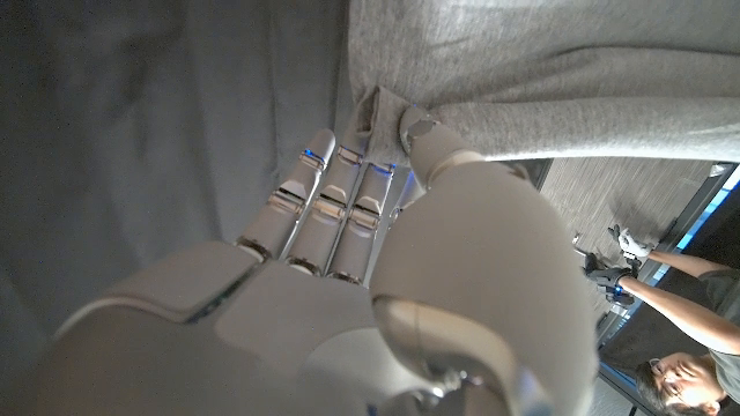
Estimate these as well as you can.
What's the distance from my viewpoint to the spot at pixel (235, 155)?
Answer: 0.339 metres.
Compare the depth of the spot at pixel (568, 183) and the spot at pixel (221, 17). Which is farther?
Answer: The spot at pixel (568, 183).
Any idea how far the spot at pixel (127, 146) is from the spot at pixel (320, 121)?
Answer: 0.227 metres.
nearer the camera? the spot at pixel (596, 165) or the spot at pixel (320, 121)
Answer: The spot at pixel (320, 121).
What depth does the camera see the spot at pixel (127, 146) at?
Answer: 0.284 metres.
